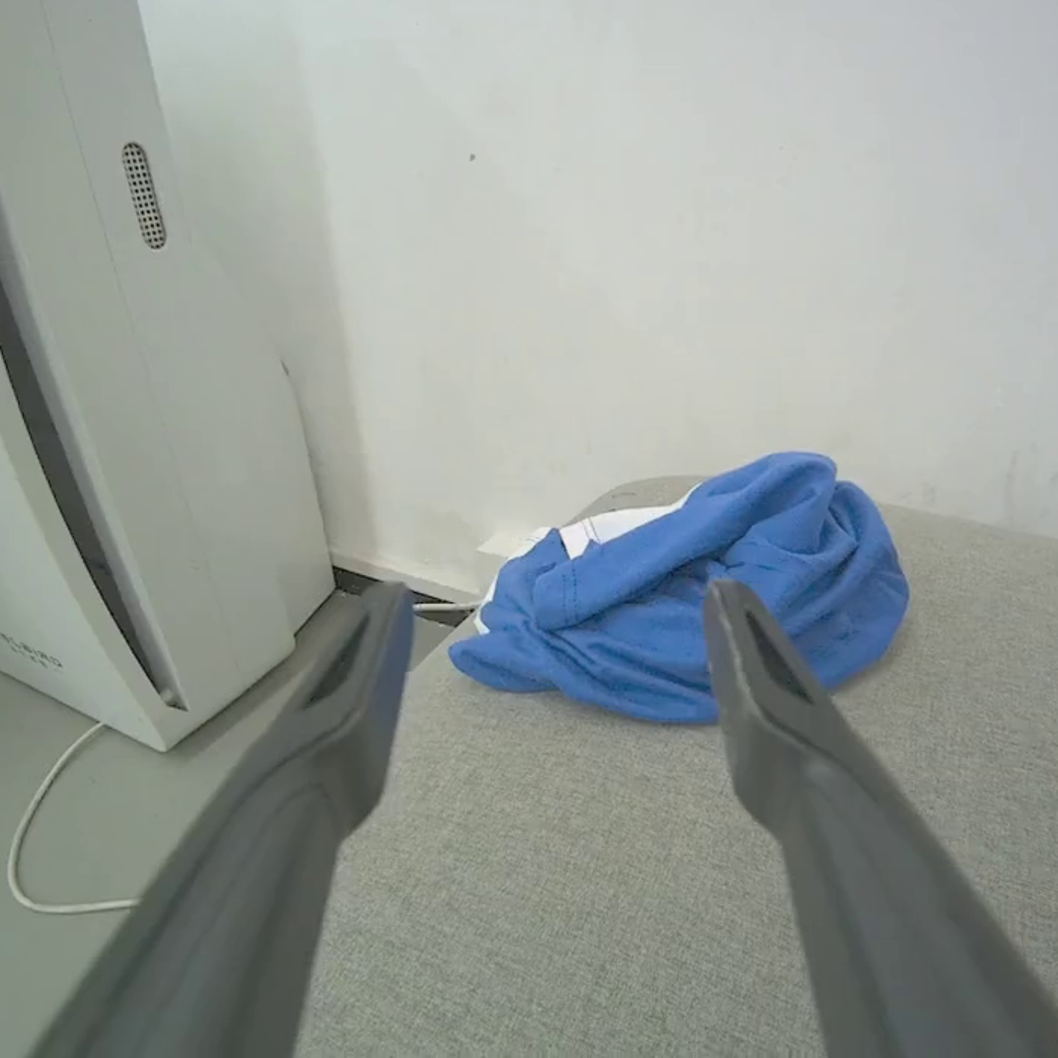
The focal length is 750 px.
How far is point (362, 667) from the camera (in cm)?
8.5
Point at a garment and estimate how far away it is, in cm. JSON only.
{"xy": [592, 615], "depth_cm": 33.8}
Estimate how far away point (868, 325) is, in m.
0.614
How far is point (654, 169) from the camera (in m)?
0.636
